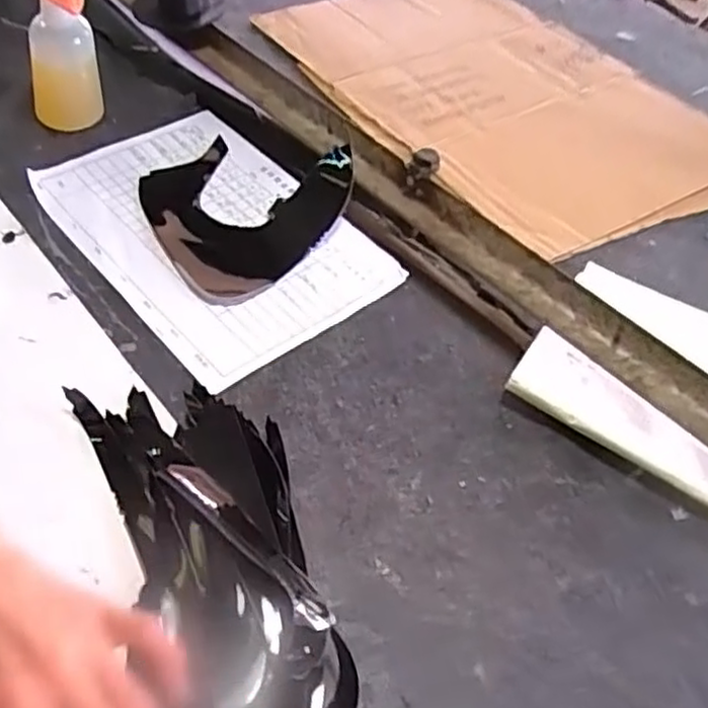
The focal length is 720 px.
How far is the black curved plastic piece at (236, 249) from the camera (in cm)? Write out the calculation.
Endpoints: (137, 192), (352, 192)
Actual size ≈ 18.7 cm
Apparent size = 352 - 137 = 215 px
Distance = focal length * actual size / apparent size = 720 * 18.7 / 215 = 62.6 cm
